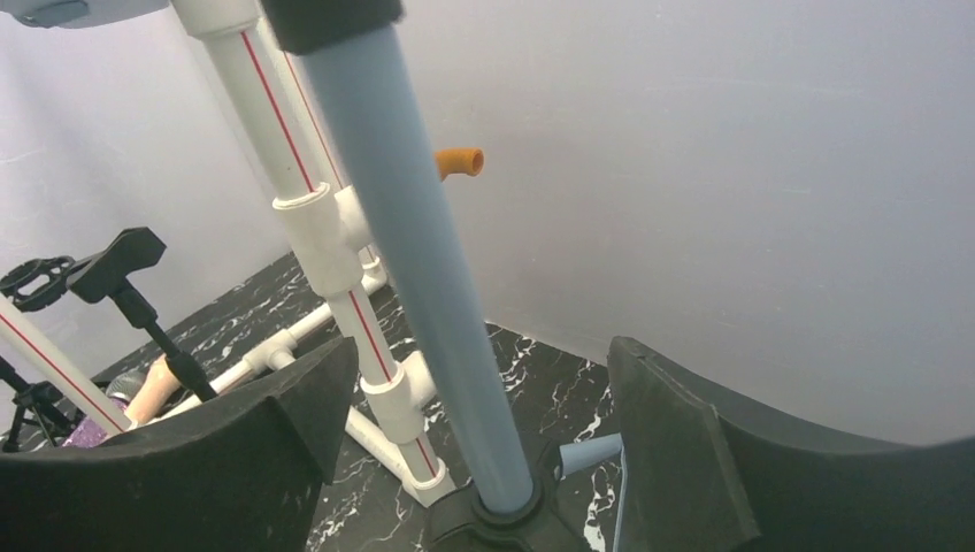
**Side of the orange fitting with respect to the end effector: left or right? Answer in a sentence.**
Relative to the end effector, the orange fitting falls on the left.

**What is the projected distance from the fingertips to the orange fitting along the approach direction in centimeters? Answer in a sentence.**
Depth-wise, along the approach, the orange fitting lies in front of the fingers by 22.2 cm.

